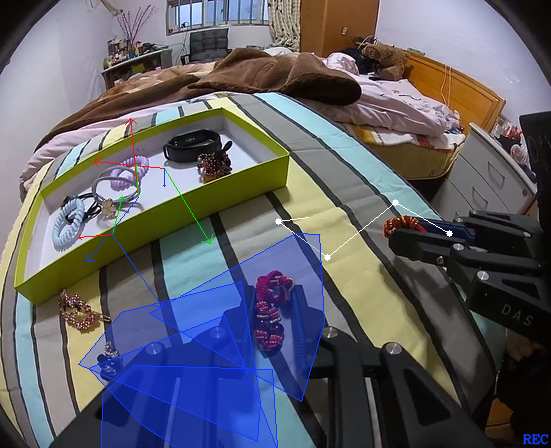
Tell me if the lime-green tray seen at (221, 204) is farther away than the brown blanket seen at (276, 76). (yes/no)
No.
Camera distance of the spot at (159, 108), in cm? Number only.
42.2
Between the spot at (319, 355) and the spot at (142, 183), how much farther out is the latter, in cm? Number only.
11.3
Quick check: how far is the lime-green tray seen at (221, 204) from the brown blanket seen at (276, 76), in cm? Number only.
56.2
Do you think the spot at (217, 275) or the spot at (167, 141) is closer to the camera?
spot at (217, 275)
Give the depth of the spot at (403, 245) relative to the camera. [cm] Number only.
11.7
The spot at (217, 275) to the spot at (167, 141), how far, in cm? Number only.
19.4
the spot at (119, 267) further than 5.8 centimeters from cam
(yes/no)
Yes.
